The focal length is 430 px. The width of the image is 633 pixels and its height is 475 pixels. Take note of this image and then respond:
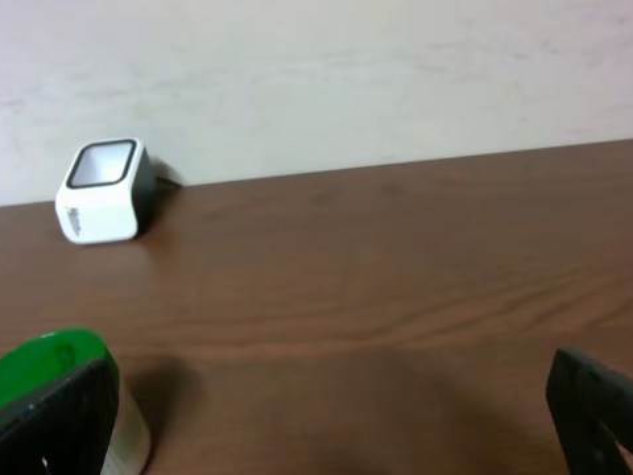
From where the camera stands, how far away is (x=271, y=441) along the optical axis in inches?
10.42

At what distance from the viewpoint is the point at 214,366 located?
322 millimetres

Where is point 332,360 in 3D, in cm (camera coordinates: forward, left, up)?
(31.4, -1.2, -9.0)

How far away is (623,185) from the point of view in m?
0.491

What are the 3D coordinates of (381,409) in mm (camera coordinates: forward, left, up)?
(275, -42, -111)

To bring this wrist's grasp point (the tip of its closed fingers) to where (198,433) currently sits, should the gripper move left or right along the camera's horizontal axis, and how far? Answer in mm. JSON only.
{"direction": "left", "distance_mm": 77}

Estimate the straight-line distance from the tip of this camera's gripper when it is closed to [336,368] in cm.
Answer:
22.1

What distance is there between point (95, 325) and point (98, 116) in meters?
0.320

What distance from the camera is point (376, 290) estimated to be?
0.377 m

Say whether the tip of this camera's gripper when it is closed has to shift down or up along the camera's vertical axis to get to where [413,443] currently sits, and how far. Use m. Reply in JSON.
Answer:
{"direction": "down", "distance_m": 0.088}

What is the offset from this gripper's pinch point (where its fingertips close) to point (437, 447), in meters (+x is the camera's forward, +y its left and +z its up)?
(0.154, -0.069, -0.089)

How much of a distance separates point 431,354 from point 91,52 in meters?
0.528

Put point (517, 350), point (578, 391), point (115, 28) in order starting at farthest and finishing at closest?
point (115, 28) > point (517, 350) > point (578, 391)

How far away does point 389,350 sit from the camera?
12.47 inches

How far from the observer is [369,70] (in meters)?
0.546

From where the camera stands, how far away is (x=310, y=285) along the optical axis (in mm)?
392

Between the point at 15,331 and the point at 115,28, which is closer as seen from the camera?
the point at 15,331

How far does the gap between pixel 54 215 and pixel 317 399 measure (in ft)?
1.587

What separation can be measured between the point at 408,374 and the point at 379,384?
0.022 meters

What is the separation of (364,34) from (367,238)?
0.858 feet

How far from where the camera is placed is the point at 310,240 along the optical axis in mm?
458

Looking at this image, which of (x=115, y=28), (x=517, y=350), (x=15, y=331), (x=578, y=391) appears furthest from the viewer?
(x=115, y=28)

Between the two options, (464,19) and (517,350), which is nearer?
(517,350)

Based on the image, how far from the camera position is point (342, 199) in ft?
1.748

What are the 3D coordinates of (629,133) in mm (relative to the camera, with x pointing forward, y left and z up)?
(596, -448, 148)

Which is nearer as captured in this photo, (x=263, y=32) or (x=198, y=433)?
(x=198, y=433)

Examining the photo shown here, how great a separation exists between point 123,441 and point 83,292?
22.6 cm
